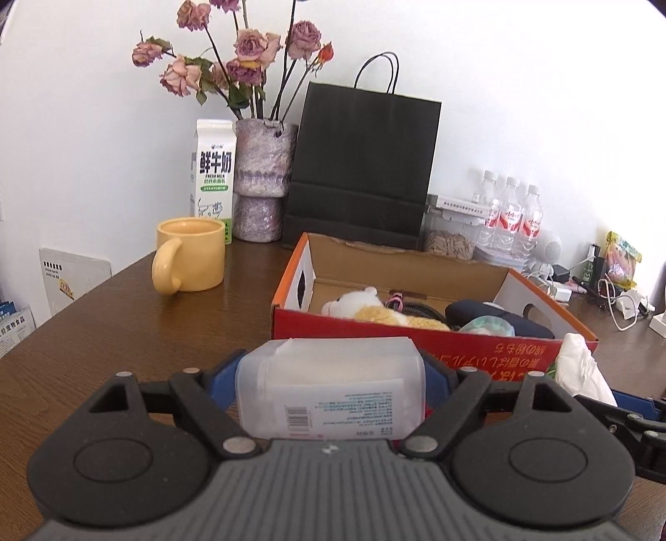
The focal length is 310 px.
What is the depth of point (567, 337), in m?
0.176
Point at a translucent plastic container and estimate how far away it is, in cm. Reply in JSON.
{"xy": [296, 388], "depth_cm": 10.6}
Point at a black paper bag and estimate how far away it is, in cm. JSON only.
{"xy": [364, 147], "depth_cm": 52.8}
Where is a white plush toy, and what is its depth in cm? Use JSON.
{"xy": [364, 305], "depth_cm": 28.4}
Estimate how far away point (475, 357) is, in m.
0.229
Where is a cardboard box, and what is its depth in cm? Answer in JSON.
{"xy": [324, 267], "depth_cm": 44.4}
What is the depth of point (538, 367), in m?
0.235
